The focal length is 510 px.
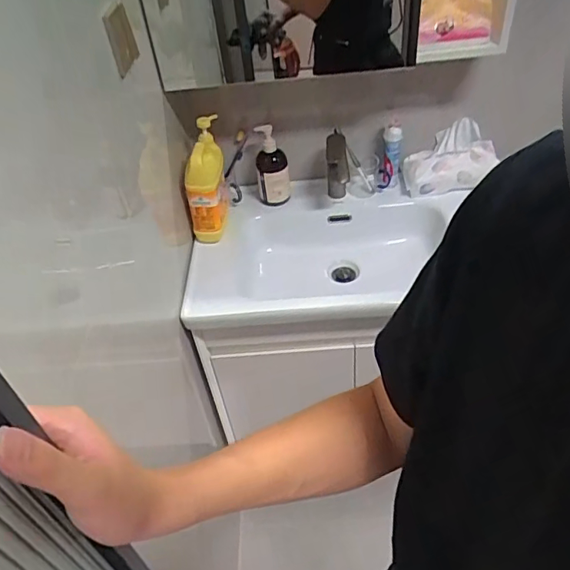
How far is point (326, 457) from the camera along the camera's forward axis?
1.364 ft

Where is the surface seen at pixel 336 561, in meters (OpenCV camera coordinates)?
(0.142, 0.759, 1.406)

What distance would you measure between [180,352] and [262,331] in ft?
0.696

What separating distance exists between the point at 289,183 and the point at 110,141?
446 mm

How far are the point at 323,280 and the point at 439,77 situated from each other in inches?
21.39

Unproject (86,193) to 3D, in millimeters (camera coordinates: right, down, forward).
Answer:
(-452, -207, 1165)

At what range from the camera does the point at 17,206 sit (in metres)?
1.142

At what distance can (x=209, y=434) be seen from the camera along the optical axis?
1392 millimetres

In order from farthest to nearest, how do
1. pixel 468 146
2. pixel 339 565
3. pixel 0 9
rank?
pixel 339 565, pixel 468 146, pixel 0 9

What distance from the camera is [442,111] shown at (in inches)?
48.29

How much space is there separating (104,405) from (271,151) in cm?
73.5

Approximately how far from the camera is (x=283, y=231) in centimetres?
126.1

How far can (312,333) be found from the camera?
3.553ft

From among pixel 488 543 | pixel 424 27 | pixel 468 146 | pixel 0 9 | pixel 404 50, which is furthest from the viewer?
pixel 404 50

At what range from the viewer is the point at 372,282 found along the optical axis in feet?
4.035

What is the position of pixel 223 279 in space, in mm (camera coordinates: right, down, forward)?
(-139, -13, 1168)

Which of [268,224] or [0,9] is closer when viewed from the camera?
[0,9]

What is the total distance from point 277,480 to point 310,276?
87.2 cm

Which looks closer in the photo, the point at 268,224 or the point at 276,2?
the point at 268,224

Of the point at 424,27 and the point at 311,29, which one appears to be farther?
the point at 311,29

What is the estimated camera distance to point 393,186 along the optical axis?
4.223 feet

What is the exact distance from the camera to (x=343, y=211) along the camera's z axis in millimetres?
1267

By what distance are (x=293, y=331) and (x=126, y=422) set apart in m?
0.543
